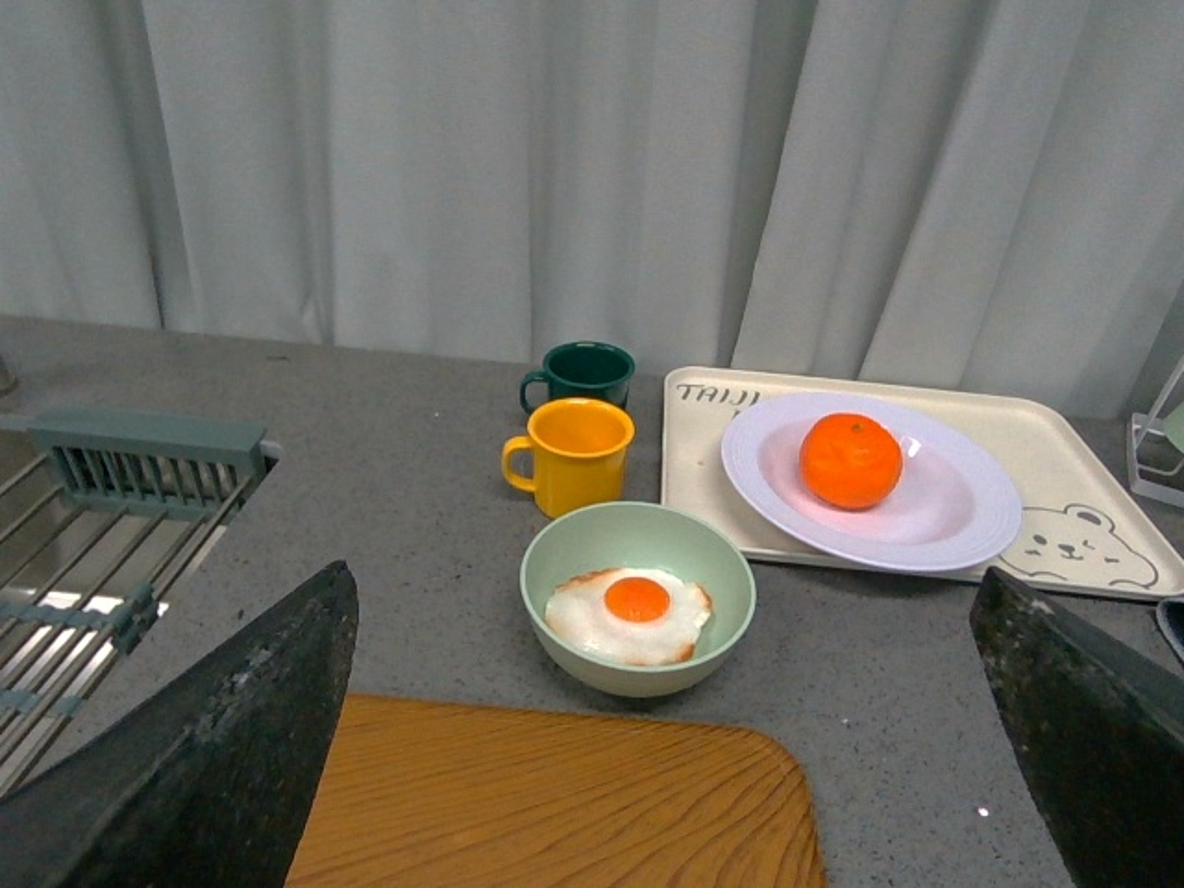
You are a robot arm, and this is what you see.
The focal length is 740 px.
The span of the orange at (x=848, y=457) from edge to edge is 75mm.
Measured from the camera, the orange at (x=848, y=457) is 545mm away.
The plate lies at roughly 576mm from the camera.
